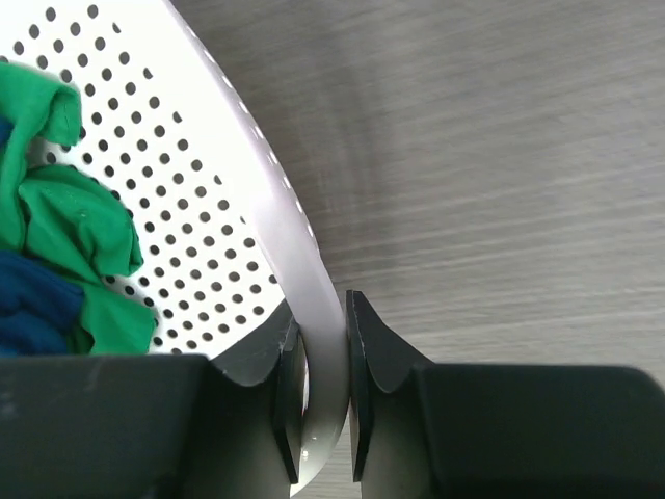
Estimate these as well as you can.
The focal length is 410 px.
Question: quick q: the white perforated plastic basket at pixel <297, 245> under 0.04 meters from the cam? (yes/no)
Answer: No.

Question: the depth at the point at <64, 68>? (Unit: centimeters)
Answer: 17.9 centimeters.

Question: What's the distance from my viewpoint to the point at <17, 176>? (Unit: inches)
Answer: 7.3 inches.

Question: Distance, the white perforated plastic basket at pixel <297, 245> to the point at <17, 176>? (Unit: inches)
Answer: 6.5 inches.

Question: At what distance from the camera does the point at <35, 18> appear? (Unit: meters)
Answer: 0.175 meters.

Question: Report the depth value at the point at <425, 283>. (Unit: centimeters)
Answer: 18.8 centimeters.

